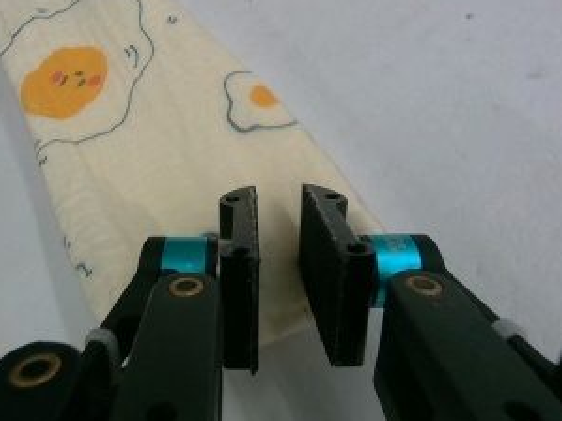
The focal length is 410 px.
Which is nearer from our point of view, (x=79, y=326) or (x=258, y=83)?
(x=79, y=326)

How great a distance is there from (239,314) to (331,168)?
6.8cm

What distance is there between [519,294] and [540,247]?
0.014 m

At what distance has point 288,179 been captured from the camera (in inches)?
5.10

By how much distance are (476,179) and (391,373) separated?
0.233 ft

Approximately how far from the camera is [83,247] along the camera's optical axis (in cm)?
12.5

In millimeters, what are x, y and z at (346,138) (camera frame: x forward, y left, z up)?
(132, -20, 23)

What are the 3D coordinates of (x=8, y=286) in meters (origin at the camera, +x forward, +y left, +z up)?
(0.135, 0.097, -0.027)

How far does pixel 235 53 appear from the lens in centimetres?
16.0

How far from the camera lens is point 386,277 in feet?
0.256

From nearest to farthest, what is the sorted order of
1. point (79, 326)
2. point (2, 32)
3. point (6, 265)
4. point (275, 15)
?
point (79, 326) → point (6, 265) → point (275, 15) → point (2, 32)

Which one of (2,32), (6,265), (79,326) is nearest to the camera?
(79,326)

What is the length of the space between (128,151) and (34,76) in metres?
0.076

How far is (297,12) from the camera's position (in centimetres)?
16.4

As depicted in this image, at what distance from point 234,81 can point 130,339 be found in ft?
0.363

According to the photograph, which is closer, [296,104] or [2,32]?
[296,104]

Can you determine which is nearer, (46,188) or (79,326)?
(79,326)

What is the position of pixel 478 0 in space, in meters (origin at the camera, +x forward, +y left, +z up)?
(0.147, -0.067, 0.072)

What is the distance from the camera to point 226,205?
0.299 feet

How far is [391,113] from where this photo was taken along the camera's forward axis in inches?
5.24

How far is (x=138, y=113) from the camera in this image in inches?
6.12

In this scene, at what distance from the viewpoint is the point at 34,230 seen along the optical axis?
0.143 meters

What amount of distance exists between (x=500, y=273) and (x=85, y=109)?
6.17 inches
